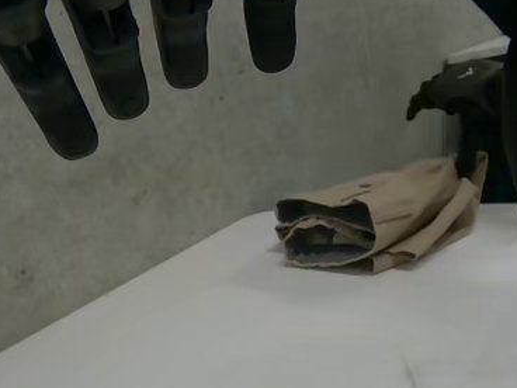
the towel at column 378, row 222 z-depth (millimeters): 593
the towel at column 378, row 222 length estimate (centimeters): 24.6
